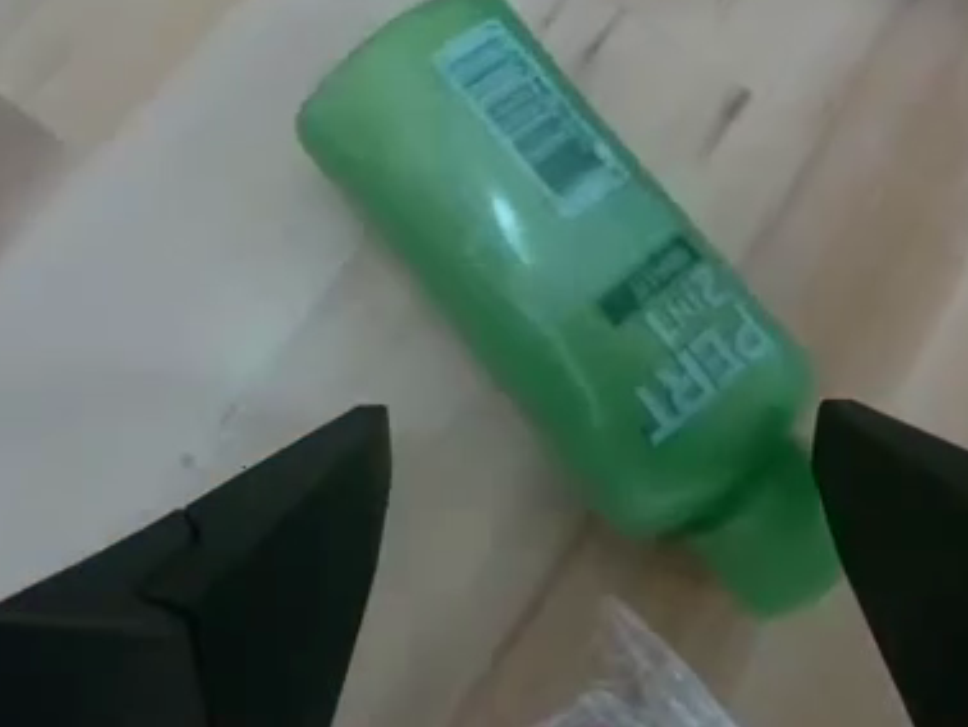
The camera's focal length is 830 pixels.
Query: With y measured downward from the top of the image, whose center has the lower y number, the cap near (769, 543) or the green bottle near (603, 311)?
Result: The green bottle
Query: If the gripper ignored the item closer to the image's top edge, which of the cap near (769, 543) or the green bottle near (603, 311) would it pick?
Result: The cap
Query: If x runs from the photo's left edge rightward, is the green bottle near (603, 311)'s x minus the cap near (769, 543)'s x positive?
Result: No
